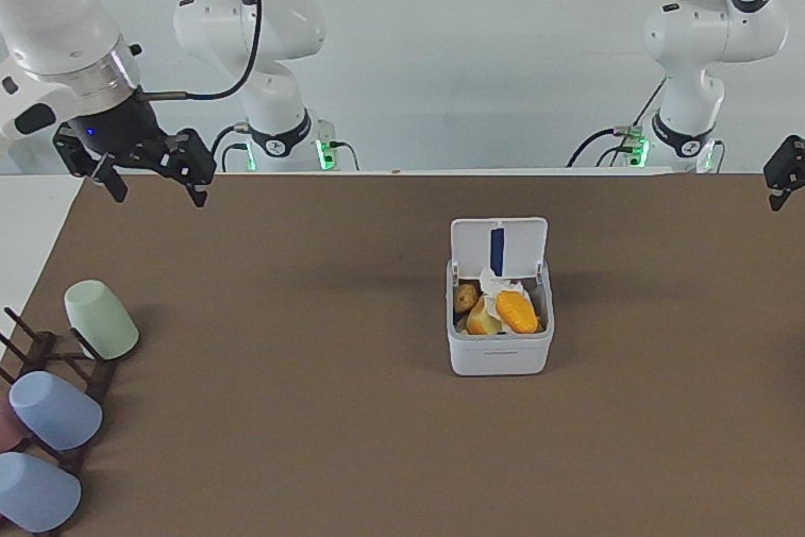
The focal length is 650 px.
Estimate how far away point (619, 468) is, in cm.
91.3
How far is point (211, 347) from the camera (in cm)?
101.4
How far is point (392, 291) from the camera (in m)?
1.08
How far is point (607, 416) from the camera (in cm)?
96.1
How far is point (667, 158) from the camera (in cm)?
134.4
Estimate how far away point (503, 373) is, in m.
0.98
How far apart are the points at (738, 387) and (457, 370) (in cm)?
42.6
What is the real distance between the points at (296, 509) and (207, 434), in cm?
17.8
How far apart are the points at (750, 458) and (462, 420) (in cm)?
41.3
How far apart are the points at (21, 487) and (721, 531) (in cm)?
86.8
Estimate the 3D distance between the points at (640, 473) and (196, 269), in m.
0.79
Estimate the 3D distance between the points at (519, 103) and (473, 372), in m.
1.15
